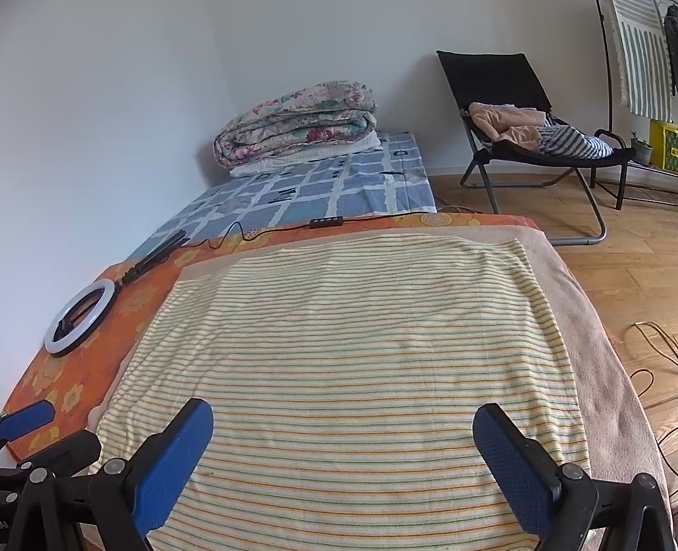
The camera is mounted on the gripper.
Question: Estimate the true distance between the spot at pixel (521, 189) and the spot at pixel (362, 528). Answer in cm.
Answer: 172.3 cm

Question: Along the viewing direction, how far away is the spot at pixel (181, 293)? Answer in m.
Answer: 0.518 m

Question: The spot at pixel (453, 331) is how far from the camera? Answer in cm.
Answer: 32.7 cm

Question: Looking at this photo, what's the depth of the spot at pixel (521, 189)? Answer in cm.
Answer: 144.6 cm

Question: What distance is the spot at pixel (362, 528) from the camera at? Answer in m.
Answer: 0.180 m

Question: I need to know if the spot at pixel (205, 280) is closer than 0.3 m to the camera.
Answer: No

